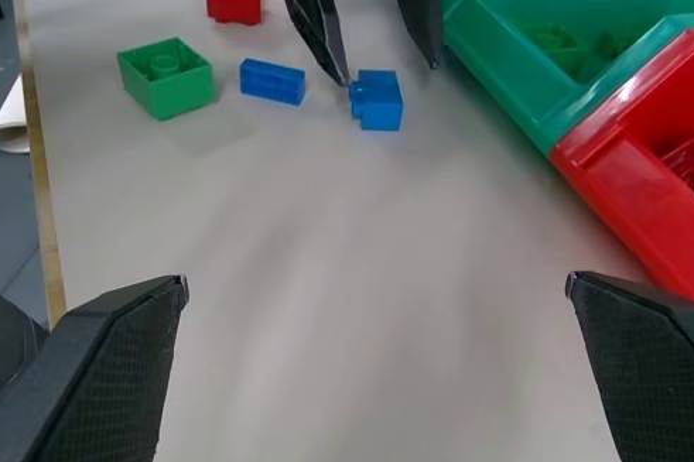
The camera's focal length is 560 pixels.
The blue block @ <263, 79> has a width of 0.7 in.
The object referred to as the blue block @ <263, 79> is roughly 1.3 in long.
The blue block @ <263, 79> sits 10.8 in from the camera.
